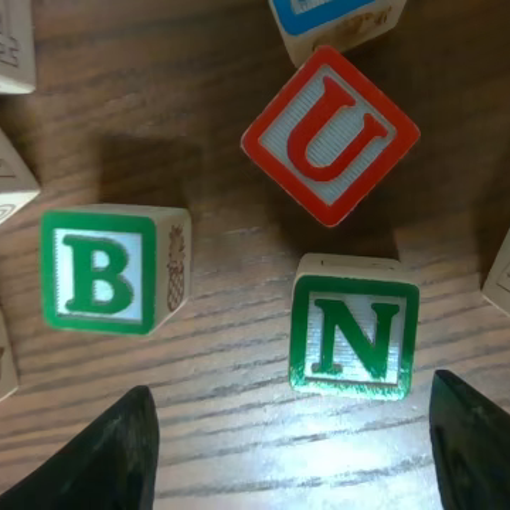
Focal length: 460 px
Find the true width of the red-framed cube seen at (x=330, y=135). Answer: ~3.0 cm.
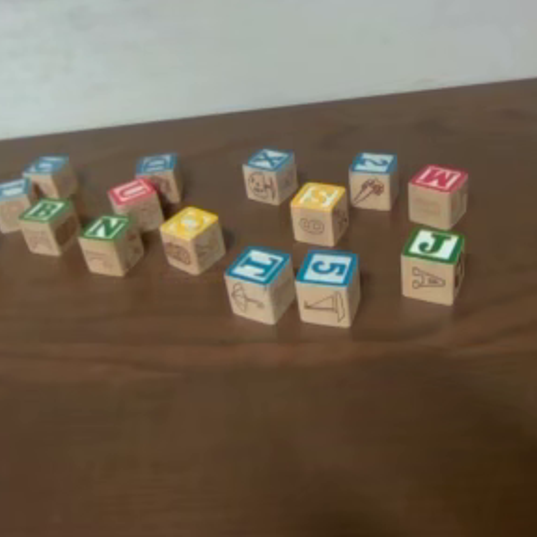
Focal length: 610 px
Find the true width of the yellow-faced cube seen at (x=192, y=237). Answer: ~3.9 cm.
